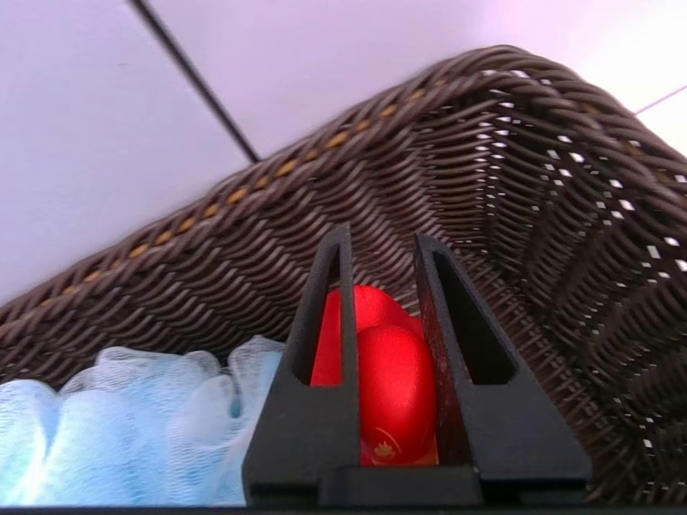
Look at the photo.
What's the straight distance from the spot at (23,341) over to the spot at (301,286), in cm? Tell me briefly. -> The distance from the spot at (23,341) to the spot at (301,286) is 11.0 cm.
What's the straight distance from the spot at (557,79) over to the spot at (635,466), in cm? Tell me briefly. -> The distance from the spot at (557,79) to the spot at (635,466) is 15.1 cm.
What's the straight distance from the spot at (635,297) over to the spot at (240,199), in cm? Tell me briefly. -> The distance from the spot at (635,297) to the spot at (240,199) is 14.0 cm.
So how far away from us is the spot at (557,79) in this picture, in cm? Tell me briefly. -> Relative to the camera, the spot at (557,79) sits at a depth of 15.2 cm.
Camera distance of the spot at (635,466), in cm? Tell me briefly. -> The spot at (635,466) is at a depth of 17.9 cm.
Is the spot at (607,63) less than 40 cm from the camera? Answer yes or no. -> Yes
depth of the spot at (301,286)
Use cm. Tell me briefly. -> The range from the camera to the spot at (301,286) is 20.8 cm.
Depth to the spot at (240,199), please. Use cm. Tell me briefly. -> In camera coordinates, the spot at (240,199) has a depth of 16.8 cm.
